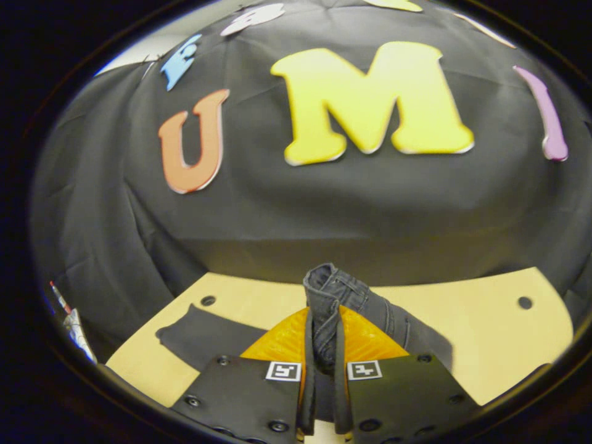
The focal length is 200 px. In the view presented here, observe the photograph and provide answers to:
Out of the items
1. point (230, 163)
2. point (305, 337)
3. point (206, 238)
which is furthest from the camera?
point (206, 238)

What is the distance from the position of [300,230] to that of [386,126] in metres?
0.35

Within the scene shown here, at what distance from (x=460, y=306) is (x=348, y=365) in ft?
1.55

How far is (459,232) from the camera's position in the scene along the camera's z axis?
359 mm

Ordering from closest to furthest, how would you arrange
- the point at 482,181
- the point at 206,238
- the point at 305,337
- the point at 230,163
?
1. the point at 305,337
2. the point at 482,181
3. the point at 230,163
4. the point at 206,238

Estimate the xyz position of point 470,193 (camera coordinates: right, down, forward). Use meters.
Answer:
(0.388, -0.077, 0.317)

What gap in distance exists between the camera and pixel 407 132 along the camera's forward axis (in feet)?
1.10

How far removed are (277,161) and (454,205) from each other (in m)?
0.44

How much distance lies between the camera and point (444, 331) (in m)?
0.27

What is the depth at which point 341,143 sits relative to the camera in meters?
0.40

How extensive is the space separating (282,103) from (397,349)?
53.6cm

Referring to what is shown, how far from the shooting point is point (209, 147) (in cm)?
50.7

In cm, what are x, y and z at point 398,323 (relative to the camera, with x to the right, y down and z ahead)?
(7.6, 8.9, 11.9)

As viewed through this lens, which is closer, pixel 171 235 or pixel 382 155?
pixel 382 155

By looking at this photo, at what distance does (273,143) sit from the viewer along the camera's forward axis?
17.85 inches

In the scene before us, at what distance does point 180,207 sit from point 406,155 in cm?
70.0

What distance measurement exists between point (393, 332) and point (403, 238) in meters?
0.37

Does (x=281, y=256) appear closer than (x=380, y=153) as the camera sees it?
No

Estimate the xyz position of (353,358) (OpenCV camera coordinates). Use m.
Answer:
(0.023, 0.070, 0.067)

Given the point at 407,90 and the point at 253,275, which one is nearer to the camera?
the point at 407,90

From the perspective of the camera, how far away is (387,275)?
1.574 feet

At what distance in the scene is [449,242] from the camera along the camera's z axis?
0.38 meters

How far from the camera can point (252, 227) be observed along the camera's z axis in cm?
54.6
